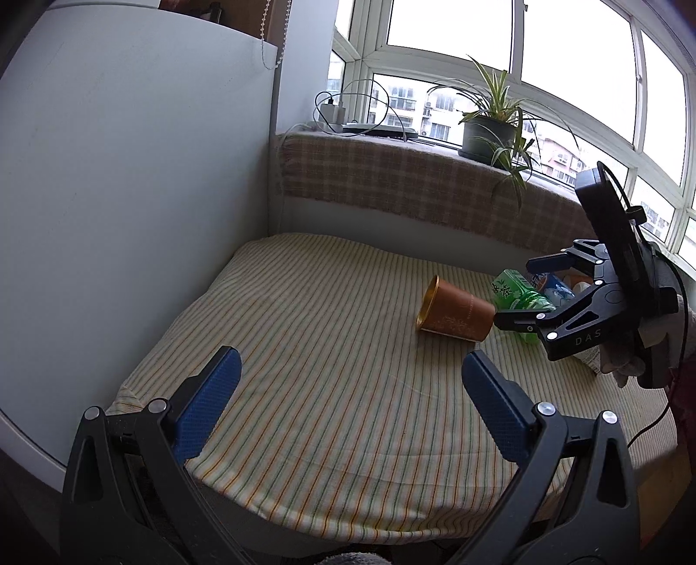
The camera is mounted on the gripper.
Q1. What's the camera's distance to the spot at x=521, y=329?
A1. About 17.8 centimetres

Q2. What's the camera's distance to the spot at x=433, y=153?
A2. About 43.9 centimetres

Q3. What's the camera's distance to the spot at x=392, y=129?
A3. About 67.9 centimetres

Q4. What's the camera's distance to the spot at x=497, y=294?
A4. About 36.6 centimetres

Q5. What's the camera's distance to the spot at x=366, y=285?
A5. About 39.1 centimetres

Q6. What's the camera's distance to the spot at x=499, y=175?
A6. About 41.6 centimetres

